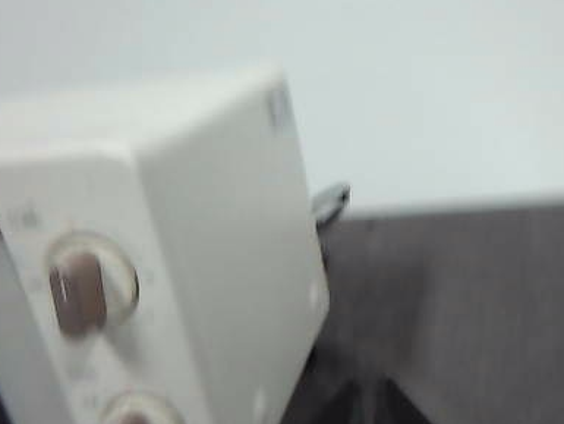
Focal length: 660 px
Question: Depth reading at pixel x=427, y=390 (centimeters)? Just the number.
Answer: 40.1

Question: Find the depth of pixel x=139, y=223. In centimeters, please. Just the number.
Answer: 25.3

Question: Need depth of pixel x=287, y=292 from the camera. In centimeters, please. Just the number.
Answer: 38.3

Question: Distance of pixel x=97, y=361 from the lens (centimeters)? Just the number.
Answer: 28.1

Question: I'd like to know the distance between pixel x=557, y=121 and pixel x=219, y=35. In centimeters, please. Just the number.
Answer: 35.5

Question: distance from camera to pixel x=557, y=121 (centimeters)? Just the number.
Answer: 64.3

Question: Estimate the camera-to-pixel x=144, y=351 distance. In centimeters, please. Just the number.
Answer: 27.3

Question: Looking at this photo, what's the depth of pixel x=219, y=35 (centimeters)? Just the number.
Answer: 70.0

